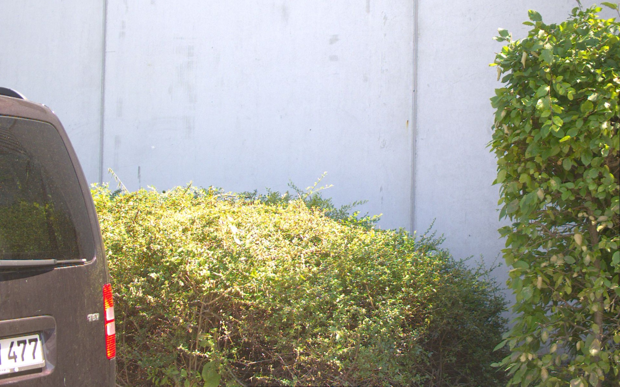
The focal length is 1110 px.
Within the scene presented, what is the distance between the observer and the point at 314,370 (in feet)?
15.9

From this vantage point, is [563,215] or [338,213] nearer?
[563,215]

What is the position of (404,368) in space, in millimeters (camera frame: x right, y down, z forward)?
(451, 833, 5189)

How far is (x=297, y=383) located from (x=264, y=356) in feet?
1.16

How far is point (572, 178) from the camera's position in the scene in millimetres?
4467

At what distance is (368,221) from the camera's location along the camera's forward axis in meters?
7.46

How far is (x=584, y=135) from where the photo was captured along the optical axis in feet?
14.3

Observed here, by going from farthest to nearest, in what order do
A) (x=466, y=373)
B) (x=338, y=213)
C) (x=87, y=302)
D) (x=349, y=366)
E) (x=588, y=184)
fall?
1. (x=338, y=213)
2. (x=466, y=373)
3. (x=349, y=366)
4. (x=588, y=184)
5. (x=87, y=302)

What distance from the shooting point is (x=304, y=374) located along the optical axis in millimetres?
4989

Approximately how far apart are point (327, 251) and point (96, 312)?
1579mm

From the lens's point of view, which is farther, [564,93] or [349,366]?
[349,366]

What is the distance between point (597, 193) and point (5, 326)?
2329mm

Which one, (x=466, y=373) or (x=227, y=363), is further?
(x=466, y=373)

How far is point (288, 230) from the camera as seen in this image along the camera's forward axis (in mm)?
6063

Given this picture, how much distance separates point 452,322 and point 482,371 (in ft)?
1.28

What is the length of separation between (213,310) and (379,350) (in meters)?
0.78

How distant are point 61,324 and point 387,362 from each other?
5.10 feet

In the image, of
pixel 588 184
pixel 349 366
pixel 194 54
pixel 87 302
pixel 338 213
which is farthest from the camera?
pixel 194 54

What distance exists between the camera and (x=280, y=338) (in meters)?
4.90

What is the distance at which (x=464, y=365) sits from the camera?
581 cm

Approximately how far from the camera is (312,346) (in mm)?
5018

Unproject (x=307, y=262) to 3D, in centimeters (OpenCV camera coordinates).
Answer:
(0, 35, 525)

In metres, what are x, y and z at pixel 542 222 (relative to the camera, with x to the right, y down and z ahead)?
(0.94, 0.13, 4.42)
